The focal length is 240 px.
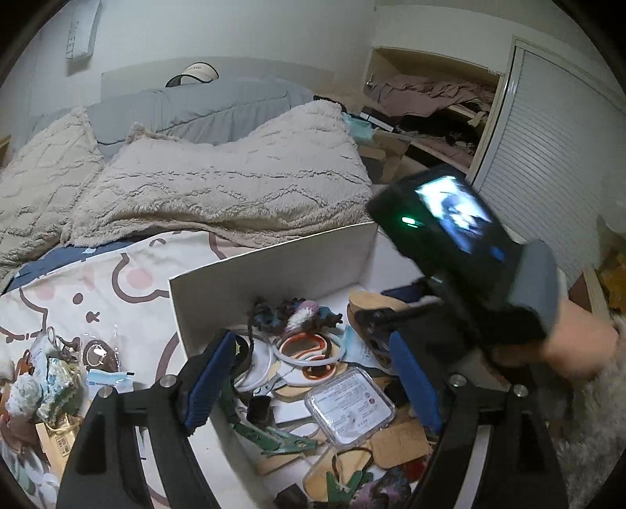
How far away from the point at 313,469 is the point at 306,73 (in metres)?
1.392

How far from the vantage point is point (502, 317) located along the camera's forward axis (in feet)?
0.269

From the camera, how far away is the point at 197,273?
0.200 metres

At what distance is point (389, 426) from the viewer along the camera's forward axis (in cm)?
19.1

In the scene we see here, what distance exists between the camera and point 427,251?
10.8 centimetres

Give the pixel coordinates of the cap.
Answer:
(195, 73)

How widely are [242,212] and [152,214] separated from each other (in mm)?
169

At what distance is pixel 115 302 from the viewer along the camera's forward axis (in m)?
0.262

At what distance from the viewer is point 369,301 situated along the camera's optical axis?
250 mm

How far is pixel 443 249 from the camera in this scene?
100mm

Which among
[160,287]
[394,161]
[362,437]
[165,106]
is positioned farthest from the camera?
[394,161]

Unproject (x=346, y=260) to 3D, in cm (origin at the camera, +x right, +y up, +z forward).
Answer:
(4.8, 1.1, 31.8)

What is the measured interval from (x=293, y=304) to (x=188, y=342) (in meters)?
0.135

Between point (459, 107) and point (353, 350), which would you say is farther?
point (459, 107)

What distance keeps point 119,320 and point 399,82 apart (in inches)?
57.57

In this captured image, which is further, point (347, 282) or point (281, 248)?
point (347, 282)

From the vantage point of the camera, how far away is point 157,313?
271 millimetres

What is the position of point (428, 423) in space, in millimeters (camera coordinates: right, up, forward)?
(40, -53, 63)

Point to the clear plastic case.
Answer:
(349, 405)
